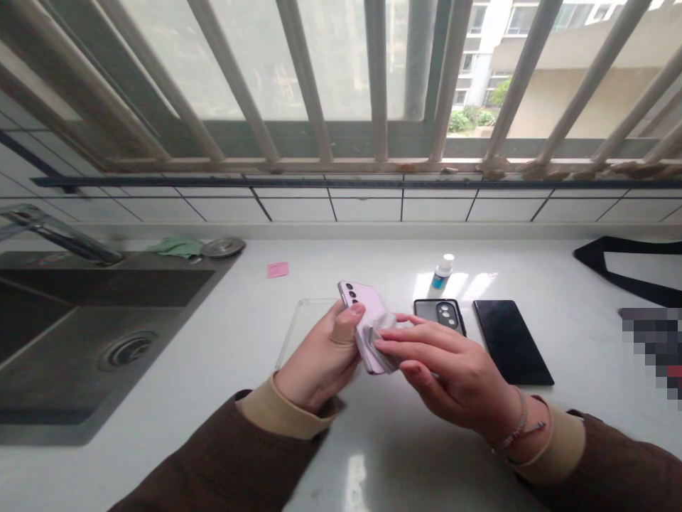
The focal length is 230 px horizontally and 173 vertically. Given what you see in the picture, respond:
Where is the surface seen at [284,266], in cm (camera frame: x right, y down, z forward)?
(-11.2, 3.0, 51.6)

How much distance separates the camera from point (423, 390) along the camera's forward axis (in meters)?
0.183

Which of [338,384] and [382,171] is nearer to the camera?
[338,384]

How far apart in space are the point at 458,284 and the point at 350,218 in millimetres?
301

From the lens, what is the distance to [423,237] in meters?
0.490

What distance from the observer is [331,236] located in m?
0.542

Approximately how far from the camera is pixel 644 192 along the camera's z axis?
1.099 feet

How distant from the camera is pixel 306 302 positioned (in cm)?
42.8

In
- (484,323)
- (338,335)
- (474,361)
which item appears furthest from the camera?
(484,323)

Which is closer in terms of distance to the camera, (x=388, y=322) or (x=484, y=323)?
(x=388, y=322)

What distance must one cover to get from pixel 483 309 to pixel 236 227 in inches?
22.67

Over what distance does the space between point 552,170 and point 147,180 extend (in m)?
0.762

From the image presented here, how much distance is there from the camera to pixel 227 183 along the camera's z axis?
19.65 inches

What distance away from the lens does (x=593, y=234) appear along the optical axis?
1.337 feet

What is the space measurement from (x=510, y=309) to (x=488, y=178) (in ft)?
1.049

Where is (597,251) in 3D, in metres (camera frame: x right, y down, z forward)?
(0.564, -0.014, 0.395)

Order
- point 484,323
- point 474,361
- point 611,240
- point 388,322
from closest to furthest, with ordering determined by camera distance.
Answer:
1. point 474,361
2. point 388,322
3. point 484,323
4. point 611,240

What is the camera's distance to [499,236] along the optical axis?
454 mm

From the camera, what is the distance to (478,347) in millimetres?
202

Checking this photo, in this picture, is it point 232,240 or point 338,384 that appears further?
point 232,240

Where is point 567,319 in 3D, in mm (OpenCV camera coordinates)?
(369, 140, 303)

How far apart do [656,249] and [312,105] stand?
0.863m

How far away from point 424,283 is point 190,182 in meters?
0.522
